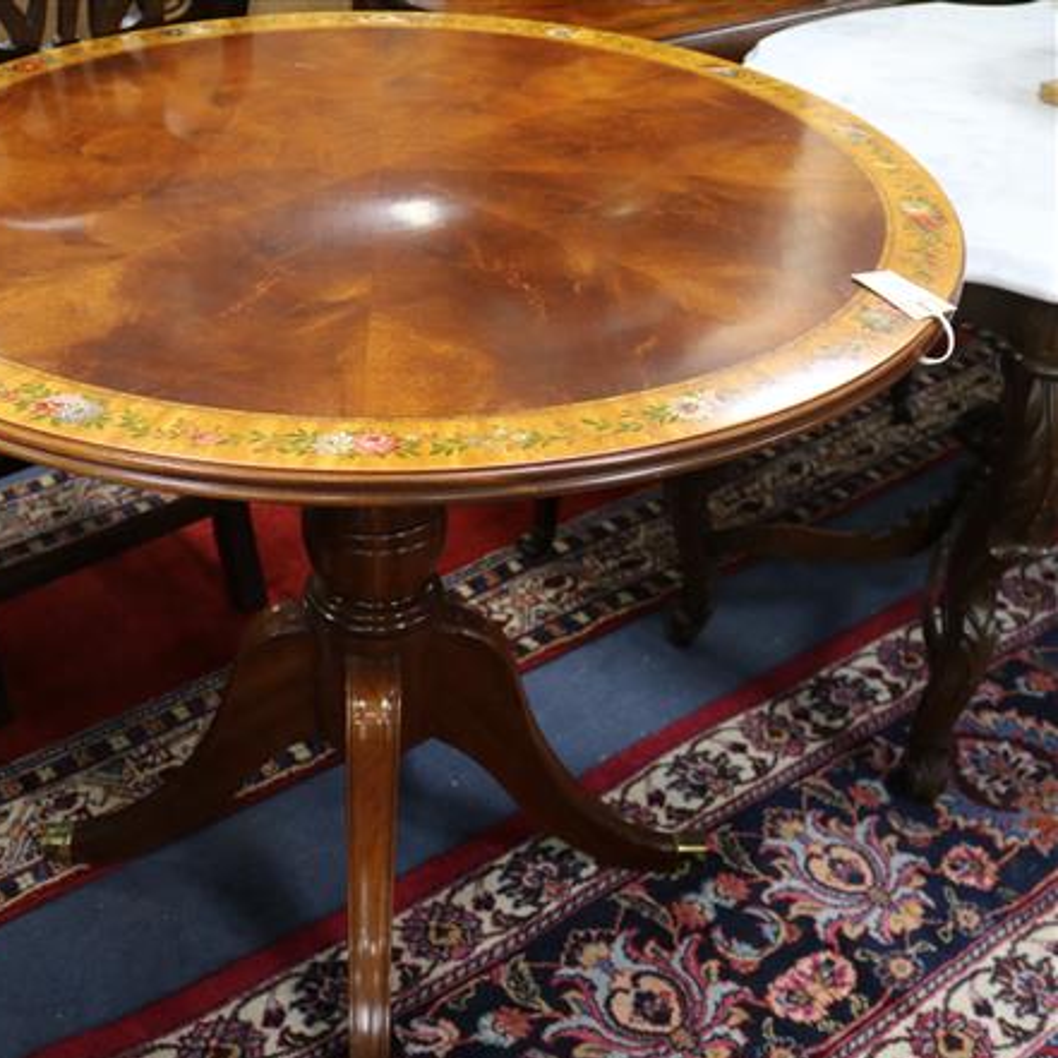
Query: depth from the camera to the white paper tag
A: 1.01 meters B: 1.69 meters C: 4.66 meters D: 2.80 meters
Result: B
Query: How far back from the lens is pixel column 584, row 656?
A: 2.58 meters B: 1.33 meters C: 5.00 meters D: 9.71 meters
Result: A
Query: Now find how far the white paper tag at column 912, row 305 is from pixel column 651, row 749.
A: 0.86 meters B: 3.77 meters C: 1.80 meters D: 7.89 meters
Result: A
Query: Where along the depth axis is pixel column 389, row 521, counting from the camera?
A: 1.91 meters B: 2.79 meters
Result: A
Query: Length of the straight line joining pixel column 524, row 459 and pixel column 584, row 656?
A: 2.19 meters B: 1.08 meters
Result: B
